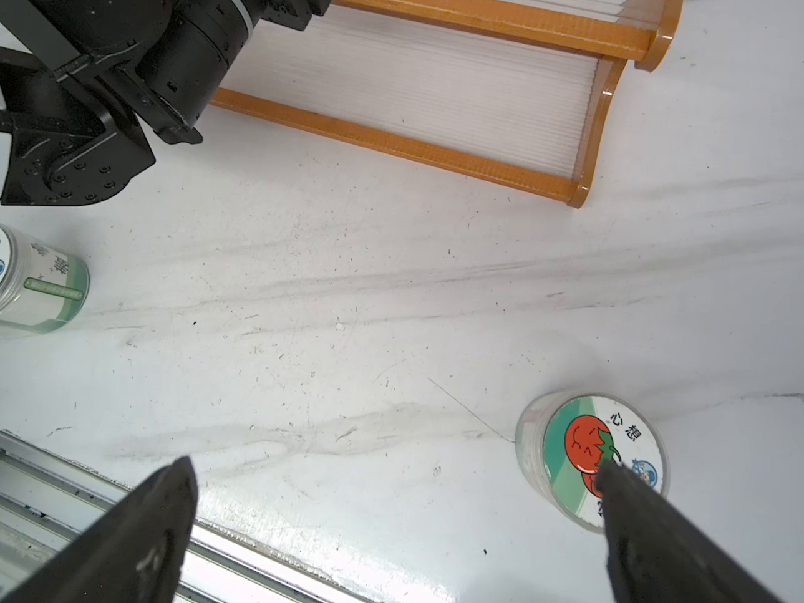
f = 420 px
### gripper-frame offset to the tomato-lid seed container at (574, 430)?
12.1 cm to the right, 14.1 cm down and 14.2 cm forward

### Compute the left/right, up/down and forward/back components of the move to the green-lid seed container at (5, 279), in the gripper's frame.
33.7 cm to the left, 9.4 cm down and 24.7 cm forward

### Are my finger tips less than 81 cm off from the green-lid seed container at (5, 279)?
yes

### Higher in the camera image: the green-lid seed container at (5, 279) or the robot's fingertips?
the green-lid seed container at (5, 279)

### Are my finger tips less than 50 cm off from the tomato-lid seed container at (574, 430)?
yes

